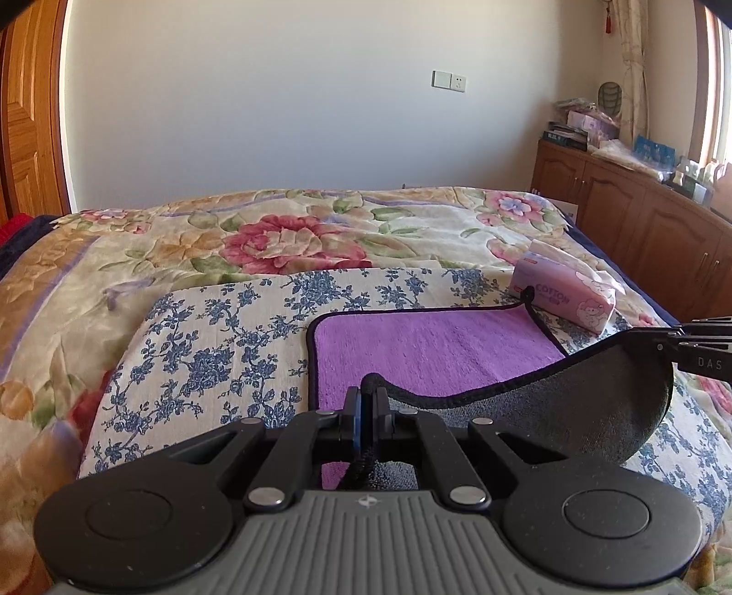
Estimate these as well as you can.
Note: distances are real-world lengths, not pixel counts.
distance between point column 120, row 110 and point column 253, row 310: 153cm
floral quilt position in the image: column 293, row 238
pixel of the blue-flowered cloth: column 220, row 348
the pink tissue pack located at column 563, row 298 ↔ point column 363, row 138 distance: 130cm
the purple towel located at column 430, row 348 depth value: 34cm
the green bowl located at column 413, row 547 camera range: Not in view
